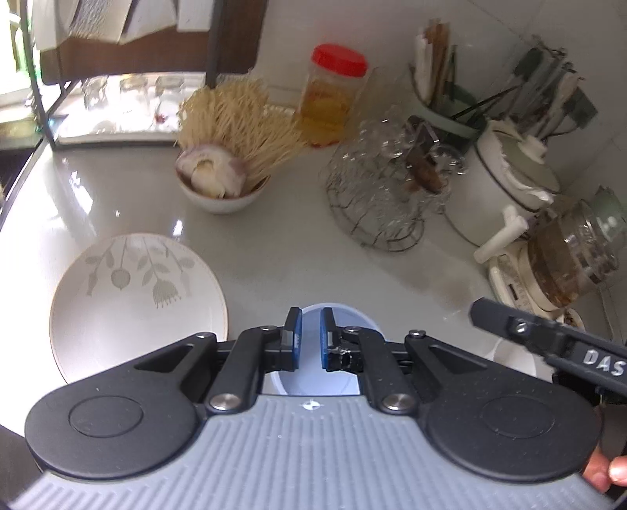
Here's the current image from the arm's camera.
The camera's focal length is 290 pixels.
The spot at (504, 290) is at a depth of 0.405 m.
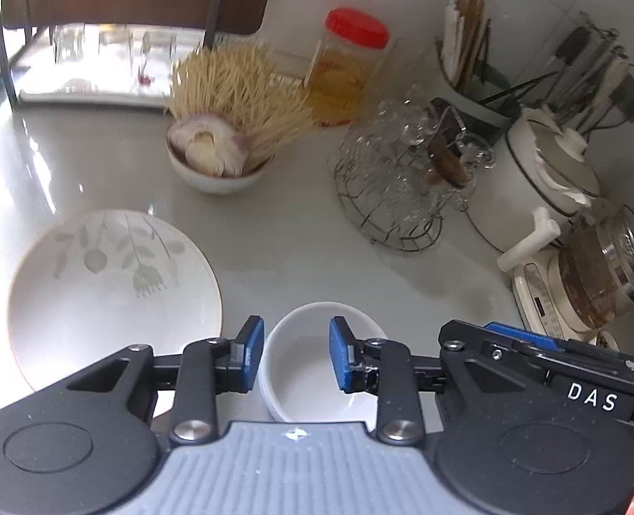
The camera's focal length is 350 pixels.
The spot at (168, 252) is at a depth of 0.292 m.
